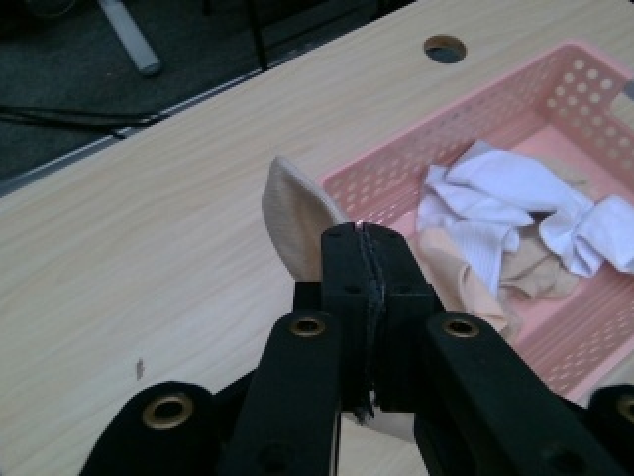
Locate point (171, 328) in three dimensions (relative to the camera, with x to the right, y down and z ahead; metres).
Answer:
(-0.118, 0.073, 0.351)

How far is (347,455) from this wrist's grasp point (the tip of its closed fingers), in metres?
0.245

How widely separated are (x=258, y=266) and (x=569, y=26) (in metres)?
0.476

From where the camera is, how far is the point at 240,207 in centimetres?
40.1

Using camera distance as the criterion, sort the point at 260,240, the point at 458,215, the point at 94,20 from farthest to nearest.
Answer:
the point at 94,20, the point at 260,240, the point at 458,215

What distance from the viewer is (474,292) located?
12.76 inches

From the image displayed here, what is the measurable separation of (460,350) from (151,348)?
12.73 inches

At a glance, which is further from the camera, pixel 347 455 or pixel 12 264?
pixel 12 264

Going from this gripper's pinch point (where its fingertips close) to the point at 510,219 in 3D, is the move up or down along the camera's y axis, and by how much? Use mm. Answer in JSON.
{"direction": "up", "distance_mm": 23}

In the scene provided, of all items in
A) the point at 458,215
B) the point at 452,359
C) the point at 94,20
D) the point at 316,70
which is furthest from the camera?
the point at 94,20

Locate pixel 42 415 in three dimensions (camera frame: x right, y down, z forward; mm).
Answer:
(-205, 133, 321)

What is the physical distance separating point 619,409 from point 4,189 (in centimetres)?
147.7

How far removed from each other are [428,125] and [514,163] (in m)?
0.106

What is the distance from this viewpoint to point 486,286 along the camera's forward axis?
0.329m

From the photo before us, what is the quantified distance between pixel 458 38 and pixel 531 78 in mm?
146

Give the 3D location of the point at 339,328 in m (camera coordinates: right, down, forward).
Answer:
(0.004, 0.015, 0.074)

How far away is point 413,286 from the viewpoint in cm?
8.6

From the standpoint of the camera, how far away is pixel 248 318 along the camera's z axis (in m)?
0.354

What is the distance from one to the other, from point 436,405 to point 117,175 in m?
0.415

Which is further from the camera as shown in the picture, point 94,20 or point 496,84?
point 94,20

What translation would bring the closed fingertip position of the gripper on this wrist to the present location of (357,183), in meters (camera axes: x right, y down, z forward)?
(0.022, -0.051, 0.234)

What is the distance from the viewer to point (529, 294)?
339 millimetres

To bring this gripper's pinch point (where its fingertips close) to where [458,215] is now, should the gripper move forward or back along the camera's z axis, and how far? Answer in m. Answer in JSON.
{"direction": "forward", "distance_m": 0.246}

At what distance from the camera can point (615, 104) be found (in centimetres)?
45.8

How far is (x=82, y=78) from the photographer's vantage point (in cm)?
138.6

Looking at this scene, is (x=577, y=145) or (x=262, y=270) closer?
(x=262, y=270)

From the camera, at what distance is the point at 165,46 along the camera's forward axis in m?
1.446
